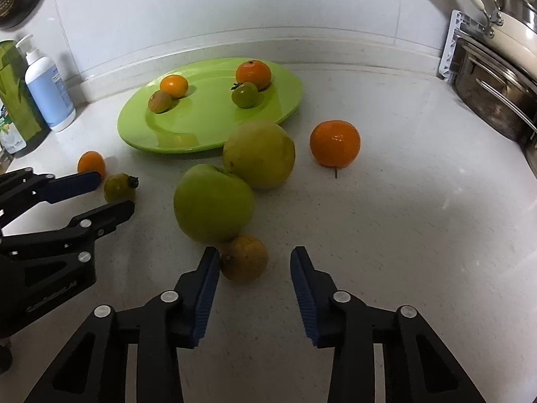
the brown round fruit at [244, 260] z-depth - 4.7 inches.
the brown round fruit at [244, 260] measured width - 1.0 inches.
